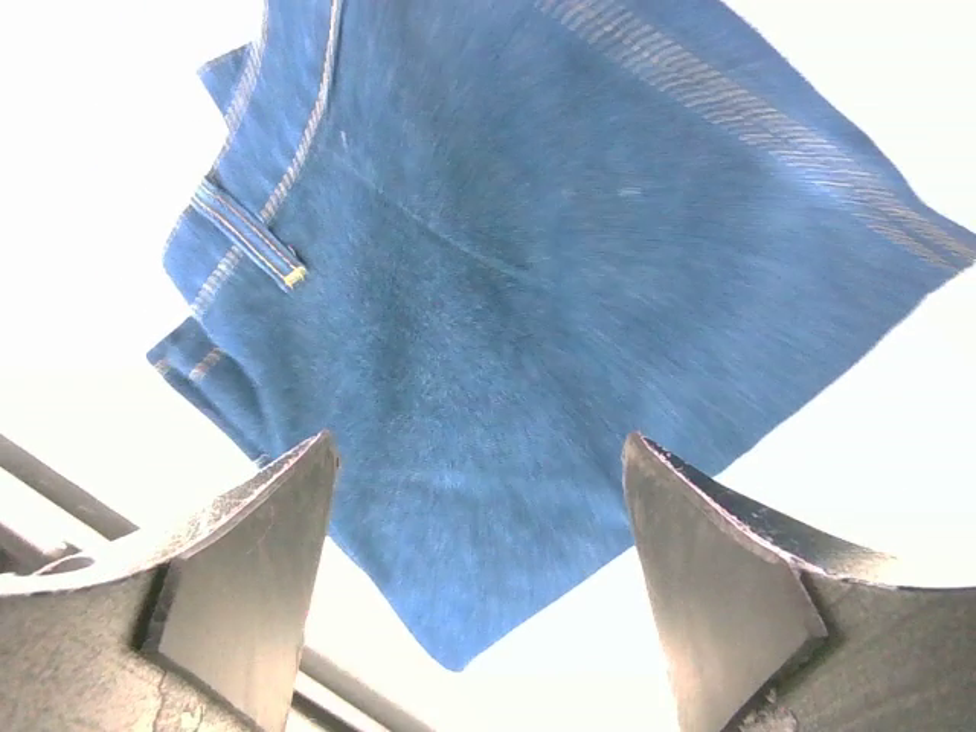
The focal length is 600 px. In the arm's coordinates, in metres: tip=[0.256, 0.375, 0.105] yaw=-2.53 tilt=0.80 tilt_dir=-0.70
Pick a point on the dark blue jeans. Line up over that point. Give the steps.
Dark blue jeans: pixel (493, 237)
Spot straight below the gripper: (532, 402)
Offset right in the image ≈ -0.012 m
Offset up in the image ≈ 0.060 m
Image right, in the arm's axes = (cos(yaw), sin(yaw)) = (cos(-2.53), sin(-2.53)) = (-0.819, -0.574)
Image up, in the arm's axes = (-sin(yaw), cos(yaw)) = (0.574, -0.819)
Move = offset right × image right + offset up × image up = -0.012 × (-0.819, -0.574) + 0.060 × (0.574, -0.819) = (0.044, -0.042) m
Target = tip + move = (0.256, 0.375) + (0.044, -0.042) = (0.300, 0.333) m
Distance to move = √(0.044² + (-0.042)²) = 0.061 m
Lined up before moving (within 0.02 m)? 0.061 ≥ 0.02, so no
